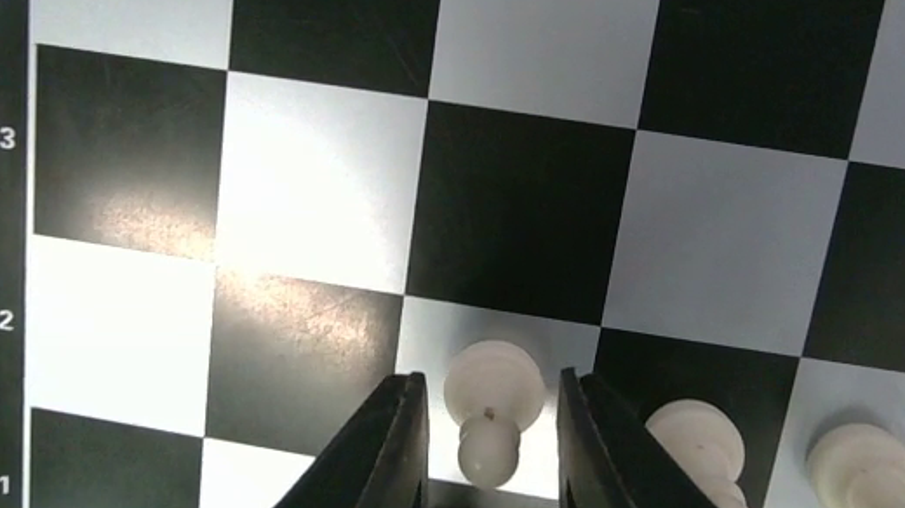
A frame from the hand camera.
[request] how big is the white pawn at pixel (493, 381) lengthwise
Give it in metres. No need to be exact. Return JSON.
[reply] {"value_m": 0.02}
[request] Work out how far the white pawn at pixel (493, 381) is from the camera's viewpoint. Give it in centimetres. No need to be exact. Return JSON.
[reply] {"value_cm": 10}
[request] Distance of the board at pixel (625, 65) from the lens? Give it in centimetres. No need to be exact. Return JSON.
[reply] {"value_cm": 10}
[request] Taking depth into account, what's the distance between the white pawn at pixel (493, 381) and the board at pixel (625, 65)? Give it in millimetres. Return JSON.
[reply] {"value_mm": 51}
